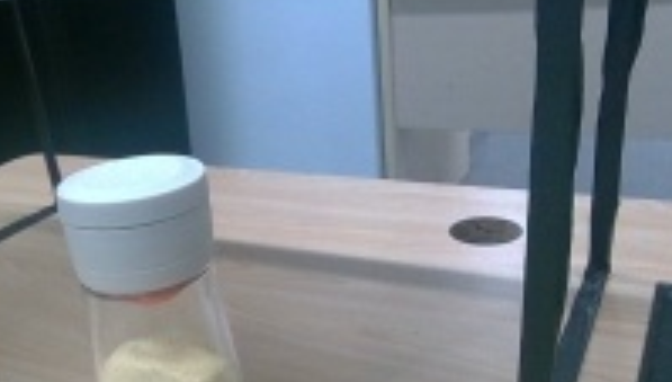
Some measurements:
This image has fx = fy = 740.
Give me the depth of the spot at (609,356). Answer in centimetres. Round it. 47 centimetres.
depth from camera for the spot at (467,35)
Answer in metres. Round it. 1.84 metres.
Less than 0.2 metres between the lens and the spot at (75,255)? Nope.
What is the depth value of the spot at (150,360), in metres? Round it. 0.34 metres.
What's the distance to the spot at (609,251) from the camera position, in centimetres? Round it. 56 centimetres.
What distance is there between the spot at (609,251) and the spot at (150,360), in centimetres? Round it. 37 centimetres.
